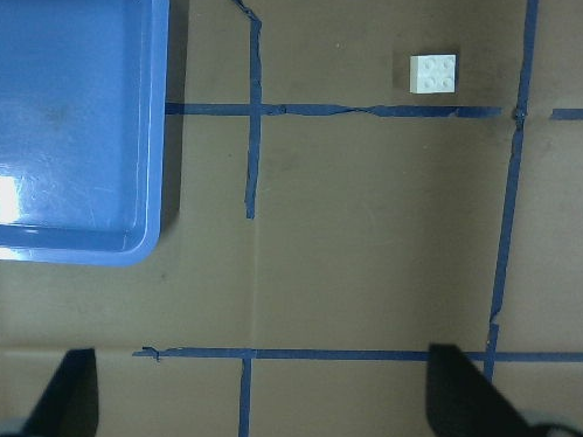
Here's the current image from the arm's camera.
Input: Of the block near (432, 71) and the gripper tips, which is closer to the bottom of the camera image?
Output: The gripper tips.
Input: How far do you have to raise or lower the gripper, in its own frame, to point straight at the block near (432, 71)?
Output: Up by 0.107m.
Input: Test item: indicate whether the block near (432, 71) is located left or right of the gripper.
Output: Right.
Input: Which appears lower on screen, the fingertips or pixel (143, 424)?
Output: Pixel (143, 424).
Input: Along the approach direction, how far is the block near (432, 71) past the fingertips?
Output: 0.308m.
